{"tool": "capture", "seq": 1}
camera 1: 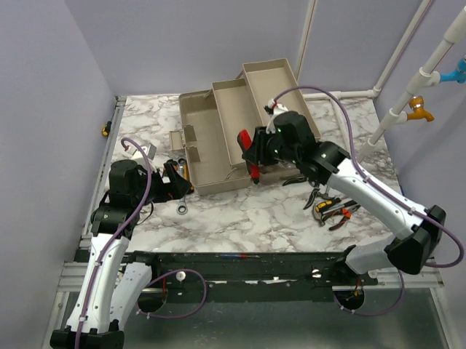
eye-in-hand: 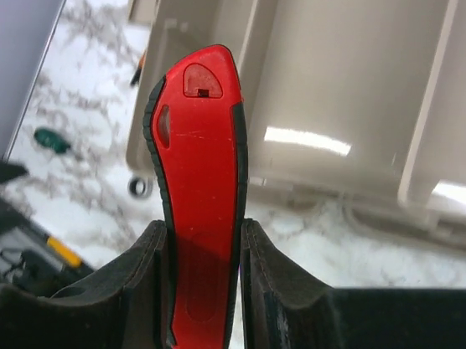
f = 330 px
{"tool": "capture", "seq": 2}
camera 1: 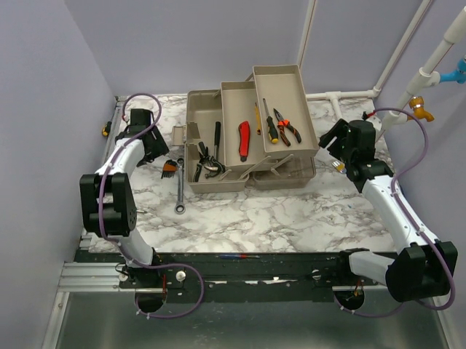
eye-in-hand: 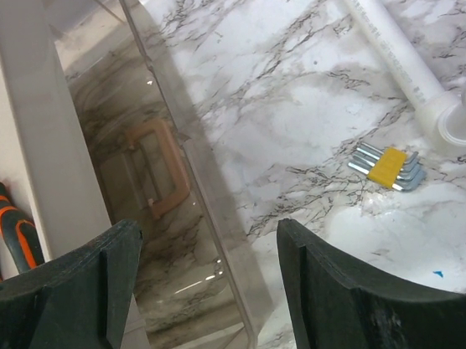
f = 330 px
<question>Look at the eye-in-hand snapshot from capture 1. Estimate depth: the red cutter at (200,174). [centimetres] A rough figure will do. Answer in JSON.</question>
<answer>{"value_cm": 12}</answer>
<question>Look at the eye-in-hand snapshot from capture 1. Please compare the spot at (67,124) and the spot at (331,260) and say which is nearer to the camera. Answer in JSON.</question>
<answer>{"value": "spot at (331,260)"}</answer>
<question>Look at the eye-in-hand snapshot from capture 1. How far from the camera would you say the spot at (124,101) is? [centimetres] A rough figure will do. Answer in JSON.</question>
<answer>{"value_cm": 50}</answer>
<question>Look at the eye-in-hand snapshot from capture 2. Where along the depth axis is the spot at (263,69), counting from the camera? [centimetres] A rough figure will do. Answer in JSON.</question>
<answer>{"value_cm": 36}</answer>
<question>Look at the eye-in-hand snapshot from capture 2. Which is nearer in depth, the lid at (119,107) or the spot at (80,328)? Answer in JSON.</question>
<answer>{"value": "spot at (80,328)"}</answer>
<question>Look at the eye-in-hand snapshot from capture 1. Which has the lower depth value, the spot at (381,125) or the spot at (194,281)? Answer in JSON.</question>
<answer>{"value": "spot at (194,281)"}</answer>
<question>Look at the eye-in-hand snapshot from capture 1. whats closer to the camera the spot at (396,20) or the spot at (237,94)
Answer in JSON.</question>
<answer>{"value": "spot at (237,94)"}</answer>
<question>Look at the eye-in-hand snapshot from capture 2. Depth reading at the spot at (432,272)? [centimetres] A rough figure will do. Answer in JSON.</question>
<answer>{"value_cm": 27}</answer>
